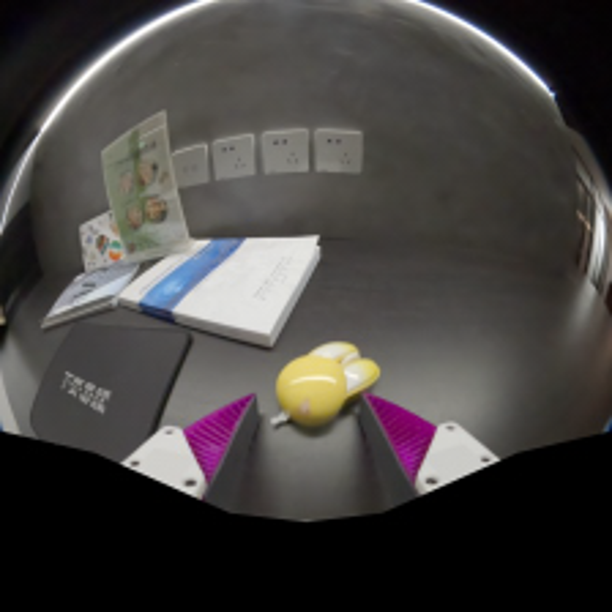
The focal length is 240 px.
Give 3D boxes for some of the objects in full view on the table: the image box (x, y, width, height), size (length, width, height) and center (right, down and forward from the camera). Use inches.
1. yellow bunny mouse: [270, 342, 110, 84]; [3.8, 2.1, 1.6]; [0.6, 2.6, 7.5] in

